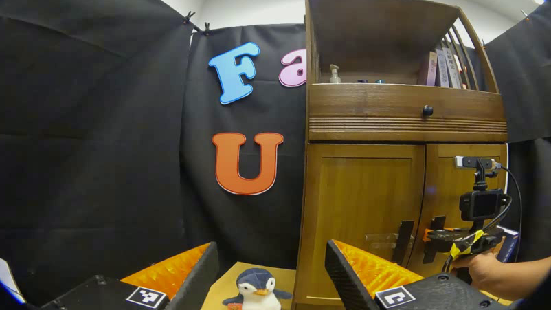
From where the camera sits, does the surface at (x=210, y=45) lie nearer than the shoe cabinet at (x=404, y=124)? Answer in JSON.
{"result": false}
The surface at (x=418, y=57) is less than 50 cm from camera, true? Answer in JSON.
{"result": false}
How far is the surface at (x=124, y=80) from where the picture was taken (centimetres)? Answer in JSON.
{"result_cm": 67.3}
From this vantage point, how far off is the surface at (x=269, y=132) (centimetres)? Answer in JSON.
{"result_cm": 96.5}
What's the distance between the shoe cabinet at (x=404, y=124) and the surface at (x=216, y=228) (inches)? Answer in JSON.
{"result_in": 36.3}
